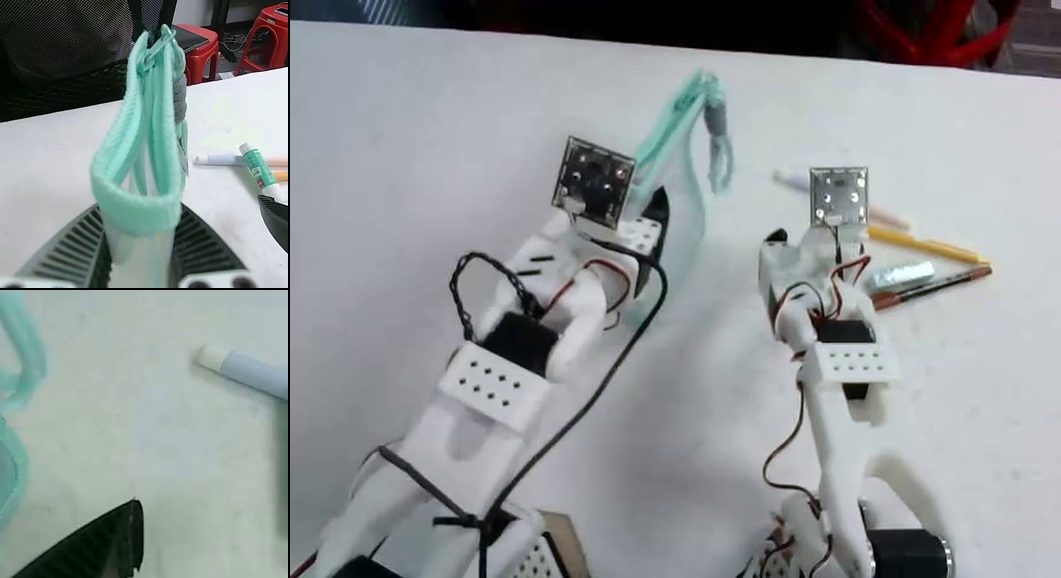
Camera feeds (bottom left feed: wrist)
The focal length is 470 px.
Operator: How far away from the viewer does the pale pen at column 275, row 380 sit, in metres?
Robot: about 0.230 m
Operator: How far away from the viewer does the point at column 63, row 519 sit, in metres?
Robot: about 0.209 m
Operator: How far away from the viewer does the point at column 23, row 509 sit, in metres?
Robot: about 0.212 m
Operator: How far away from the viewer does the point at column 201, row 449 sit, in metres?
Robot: about 0.223 m
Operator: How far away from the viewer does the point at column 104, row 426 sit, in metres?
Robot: about 0.232 m
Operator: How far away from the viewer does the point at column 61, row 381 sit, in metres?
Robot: about 0.248 m
